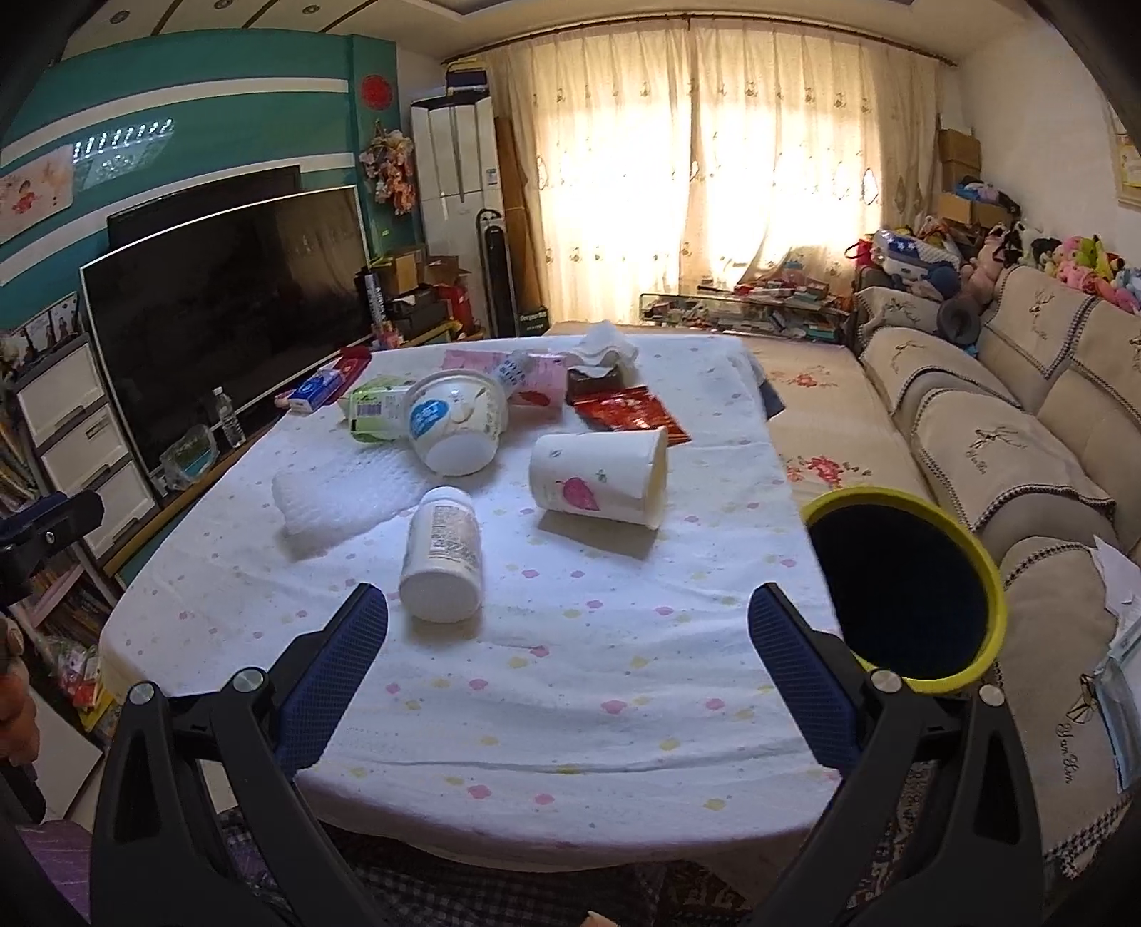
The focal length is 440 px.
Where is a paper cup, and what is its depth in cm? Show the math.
Location: (600, 474)
Opposite edges: (597, 517), (599, 432)
Size in pixels = sqrt((599 - 597)^2 + (517 - 432)^2) = 85 px
Real size ≈ 5.7 cm
Distance from the camera = focal length * real size / size in pixels = 440 * 5.7 / 85 = 29.5 cm
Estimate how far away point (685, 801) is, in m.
0.149
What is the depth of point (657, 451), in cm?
28.5
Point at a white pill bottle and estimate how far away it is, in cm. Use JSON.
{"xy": [441, 577], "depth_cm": 23.5}
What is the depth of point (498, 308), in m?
2.585
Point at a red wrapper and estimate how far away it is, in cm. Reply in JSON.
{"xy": [627, 410], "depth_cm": 42.7}
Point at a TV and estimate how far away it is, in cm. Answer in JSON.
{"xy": [235, 301], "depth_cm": 136.1}
